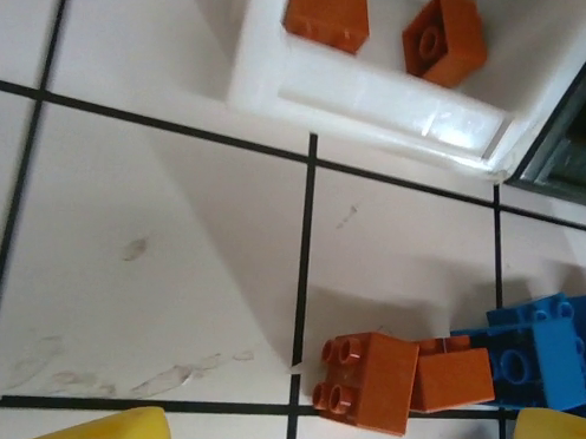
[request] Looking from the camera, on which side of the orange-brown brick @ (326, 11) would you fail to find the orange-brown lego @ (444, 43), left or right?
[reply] Left.
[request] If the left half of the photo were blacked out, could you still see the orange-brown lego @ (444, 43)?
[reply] Yes.
